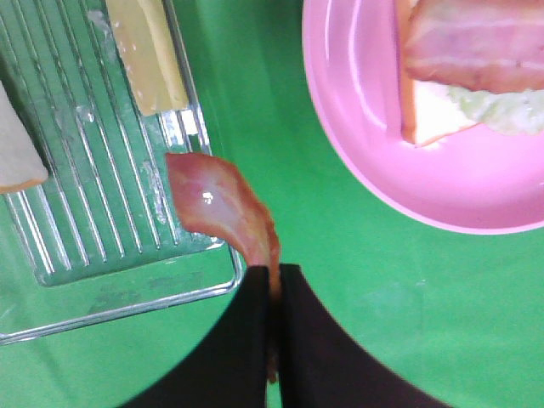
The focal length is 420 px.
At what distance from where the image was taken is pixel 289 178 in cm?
25.0

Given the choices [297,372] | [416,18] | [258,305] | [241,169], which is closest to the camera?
[297,372]

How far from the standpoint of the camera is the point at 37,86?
0.750ft

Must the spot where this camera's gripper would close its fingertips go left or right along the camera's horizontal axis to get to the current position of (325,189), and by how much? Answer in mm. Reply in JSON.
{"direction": "right", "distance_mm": 33}

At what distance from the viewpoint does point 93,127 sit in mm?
236

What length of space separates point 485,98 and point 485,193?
0.062 m

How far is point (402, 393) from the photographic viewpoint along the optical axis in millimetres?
62

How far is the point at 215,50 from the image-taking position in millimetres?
228

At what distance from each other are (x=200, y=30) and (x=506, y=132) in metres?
0.167

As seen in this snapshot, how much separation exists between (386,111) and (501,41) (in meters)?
0.063

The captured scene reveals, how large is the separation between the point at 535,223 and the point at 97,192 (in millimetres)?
245

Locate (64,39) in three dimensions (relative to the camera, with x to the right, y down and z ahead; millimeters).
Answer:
(-109, -77, 223)

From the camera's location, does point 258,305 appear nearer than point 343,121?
Yes

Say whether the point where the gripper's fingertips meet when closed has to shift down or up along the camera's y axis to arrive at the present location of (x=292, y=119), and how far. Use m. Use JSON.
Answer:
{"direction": "up", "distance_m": 0.070}

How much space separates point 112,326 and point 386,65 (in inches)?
9.00

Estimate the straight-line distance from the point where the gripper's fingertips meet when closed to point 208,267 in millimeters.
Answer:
148

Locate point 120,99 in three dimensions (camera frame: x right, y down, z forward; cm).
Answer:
(-8.3, -4.7, 23.3)

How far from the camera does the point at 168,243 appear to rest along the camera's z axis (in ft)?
0.838

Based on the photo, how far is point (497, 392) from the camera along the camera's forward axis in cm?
29.6

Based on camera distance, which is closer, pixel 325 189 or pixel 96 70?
pixel 96 70

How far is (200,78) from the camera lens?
0.232 meters

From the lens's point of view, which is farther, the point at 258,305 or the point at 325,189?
the point at 325,189

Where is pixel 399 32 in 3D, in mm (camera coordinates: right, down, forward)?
(66, -78, 217)

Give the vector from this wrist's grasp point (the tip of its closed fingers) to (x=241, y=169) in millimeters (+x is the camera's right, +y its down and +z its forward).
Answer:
(-17, -41, 126)

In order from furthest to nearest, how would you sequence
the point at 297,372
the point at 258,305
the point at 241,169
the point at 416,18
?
the point at 241,169 → the point at 416,18 → the point at 258,305 → the point at 297,372

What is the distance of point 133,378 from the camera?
27.8 cm
